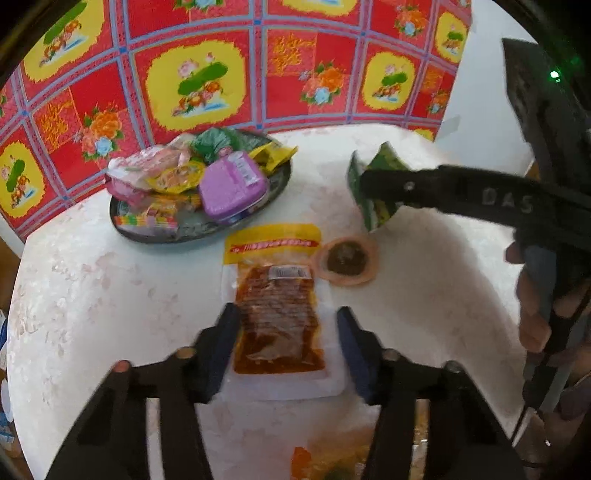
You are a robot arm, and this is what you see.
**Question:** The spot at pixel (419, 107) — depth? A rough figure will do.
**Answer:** about 13 inches

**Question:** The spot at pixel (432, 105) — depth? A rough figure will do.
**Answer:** about 13 inches

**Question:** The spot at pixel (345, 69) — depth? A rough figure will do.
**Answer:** about 9 inches

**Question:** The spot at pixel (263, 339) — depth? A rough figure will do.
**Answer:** about 5 inches

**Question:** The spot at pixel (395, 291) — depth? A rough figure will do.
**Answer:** about 6 inches

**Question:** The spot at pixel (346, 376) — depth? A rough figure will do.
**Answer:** about 4 inches

